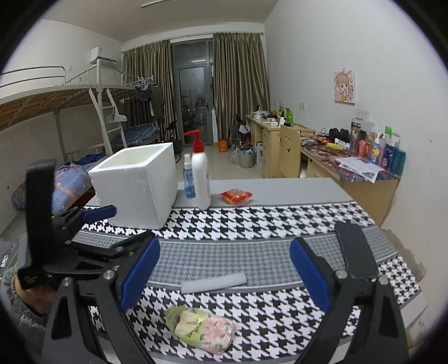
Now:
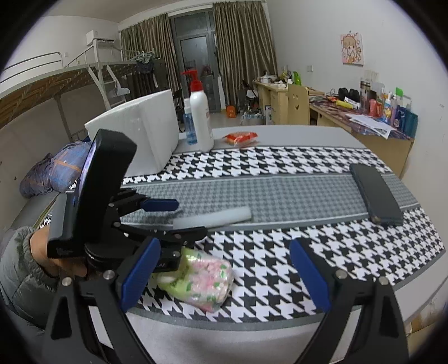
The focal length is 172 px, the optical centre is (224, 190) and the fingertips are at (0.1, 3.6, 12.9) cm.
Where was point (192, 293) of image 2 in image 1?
[204, 342]
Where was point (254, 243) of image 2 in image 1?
[249, 303]
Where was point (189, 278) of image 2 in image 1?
[201, 331]
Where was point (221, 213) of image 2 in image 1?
[222, 278]
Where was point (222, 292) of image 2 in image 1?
[227, 341]
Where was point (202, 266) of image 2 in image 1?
[212, 323]
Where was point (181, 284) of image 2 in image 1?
[195, 335]
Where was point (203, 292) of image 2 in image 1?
[213, 341]
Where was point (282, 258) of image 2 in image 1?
[271, 315]
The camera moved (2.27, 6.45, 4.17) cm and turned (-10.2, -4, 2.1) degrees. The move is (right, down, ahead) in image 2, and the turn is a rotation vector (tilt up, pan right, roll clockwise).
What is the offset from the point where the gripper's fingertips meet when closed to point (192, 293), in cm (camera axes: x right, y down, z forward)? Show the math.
In image 1: (204, 342)
Lens distortion: noticeable, but triangulation still works here
Corrected for the turn = (204, 342) rotated by (10.2, 4, -2.1) degrees = (222, 294)
Disparity in x = 222 - 192 = 30 px
Pixels from centre = 222 - 224 = -2 px
Depth = (focal length * move right - pixels from centre * move ahead) / disparity = (172 * 2.27 - (-2) * 4.17) / 30 = (390.44 - (-8.34)) / 30 = 398.78 / 30 = 13.3 cm
Right of the camera ~ -2.9 cm
Down from the camera ~ 9.3 cm
From the fingertips = (right, down, depth) - fingertips = (-2.9, 9.3, 13.3) - (0.1, 3.6, 12.9) = (-3.0, 5.7, 0.4) cm
Between the fingers? no
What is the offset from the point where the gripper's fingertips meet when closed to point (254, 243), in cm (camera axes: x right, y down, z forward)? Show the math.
In image 1: (249, 303)
Lens distortion: too large to triangulate
Depth ~ 20.0 cm
Right of the camera ~ 3.7 cm
Down from the camera ~ 6.4 cm
From the fingertips = (right, down, depth) - fingertips = (3.7, 6.4, 20.0) - (0.1, 3.6, 12.9) = (3.6, 2.8, 7.1) cm
Between the fingers? no
